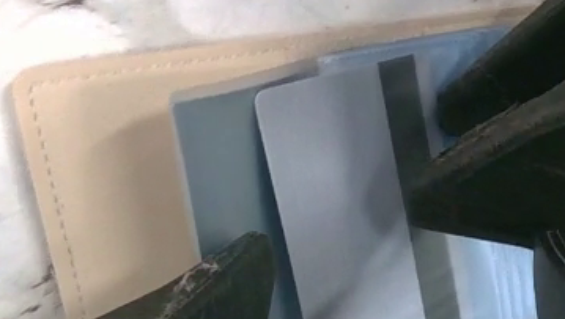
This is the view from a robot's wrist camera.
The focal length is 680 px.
depth of point <332, 107> ... 17.0cm
range to point <95, 41> ... 16.0cm
range to point <513, 134> ... 13.2cm
point <128, 200> depth value ... 16.6cm
line length point <95, 41> to point <332, 107> ... 5.4cm
camera-to-point <323, 24> distance ... 17.7cm
point <337, 132> z-depth ... 17.2cm
d(point <337, 132>, point <513, 134>) ... 5.1cm
